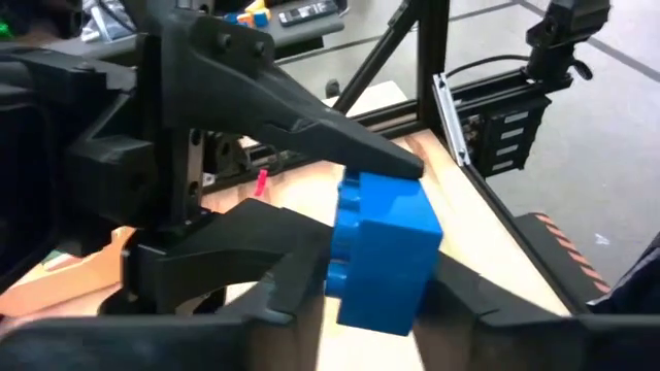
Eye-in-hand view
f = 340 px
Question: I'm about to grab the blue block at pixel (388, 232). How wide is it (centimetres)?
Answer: ~2.5 centimetres

